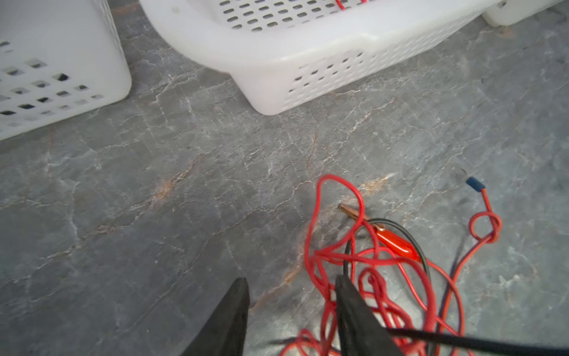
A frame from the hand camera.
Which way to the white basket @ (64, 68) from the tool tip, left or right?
left

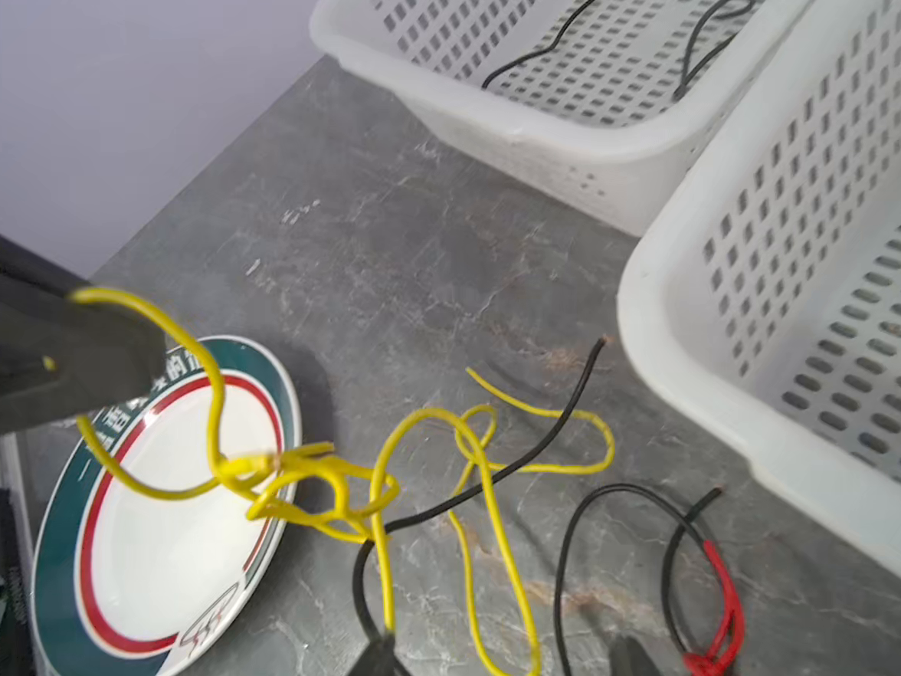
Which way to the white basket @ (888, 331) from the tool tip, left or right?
right

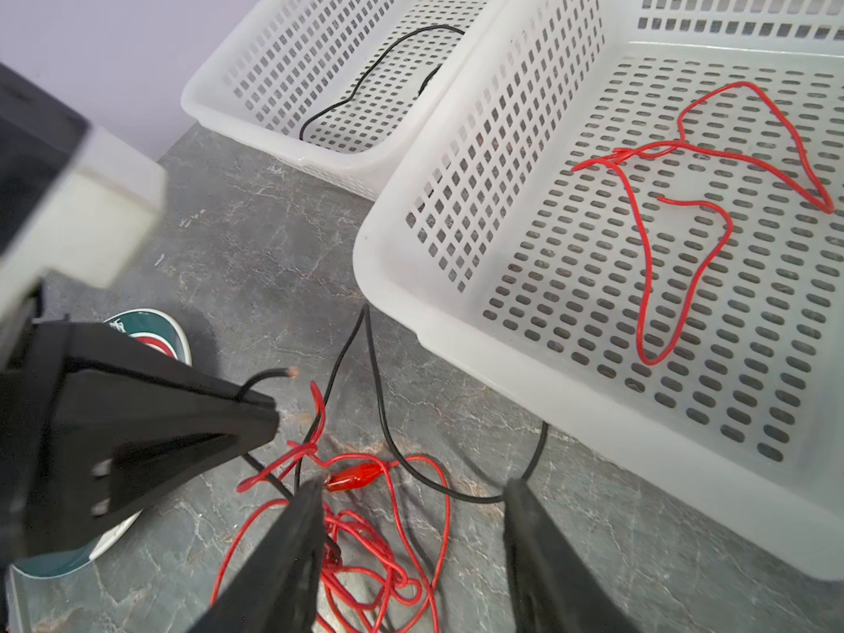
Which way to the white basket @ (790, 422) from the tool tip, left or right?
right

